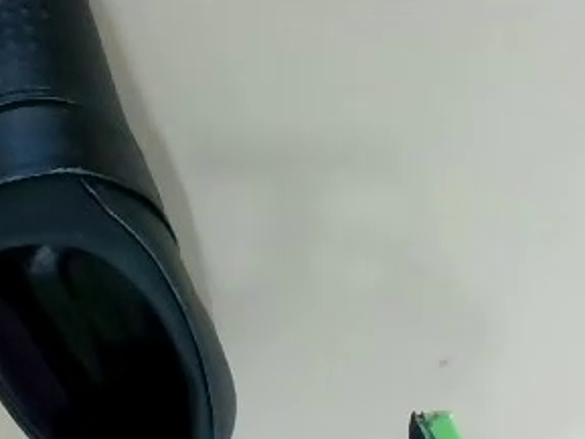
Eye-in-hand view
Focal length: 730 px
depth of the surface at (x=509, y=274)
(A) 155 mm
(B) 320 mm
=> B
Estimate the distance that separates the surface at (x=535, y=174) and the surface at (x=509, y=274).
(A) 46 mm
(B) 26 mm
=> A
How far from the camera would you say the surface at (x=249, y=205) is?
(A) 292 mm
(B) 189 mm
=> A
The surface at (x=381, y=221) is how far from the camera?
(A) 303 mm
(B) 493 mm
=> A
